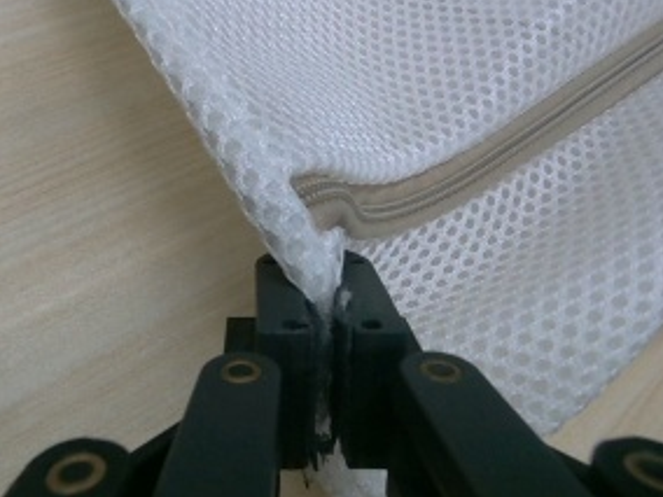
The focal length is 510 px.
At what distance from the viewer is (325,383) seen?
0.089 meters

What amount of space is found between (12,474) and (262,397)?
71mm

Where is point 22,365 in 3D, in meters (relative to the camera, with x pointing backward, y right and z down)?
(-0.103, -0.068, 0.026)

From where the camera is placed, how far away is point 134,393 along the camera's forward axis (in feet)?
0.361

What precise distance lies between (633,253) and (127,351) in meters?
0.120

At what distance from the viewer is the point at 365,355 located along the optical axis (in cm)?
7.8

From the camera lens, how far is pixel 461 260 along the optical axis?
5.32 inches

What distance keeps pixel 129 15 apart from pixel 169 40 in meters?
0.012

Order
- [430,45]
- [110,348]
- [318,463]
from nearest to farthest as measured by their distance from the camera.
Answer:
[318,463]
[110,348]
[430,45]

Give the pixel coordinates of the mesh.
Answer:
[426,106]

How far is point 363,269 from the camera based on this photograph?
0.098m

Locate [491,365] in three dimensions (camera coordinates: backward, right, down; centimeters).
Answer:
(-11.4, 3.4, 2.5)

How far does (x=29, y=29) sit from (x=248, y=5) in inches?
2.43

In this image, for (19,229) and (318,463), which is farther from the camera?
(19,229)

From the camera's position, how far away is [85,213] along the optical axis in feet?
0.390

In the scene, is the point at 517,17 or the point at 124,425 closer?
the point at 124,425

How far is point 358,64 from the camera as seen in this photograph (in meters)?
0.154

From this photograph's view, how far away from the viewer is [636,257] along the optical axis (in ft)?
0.412
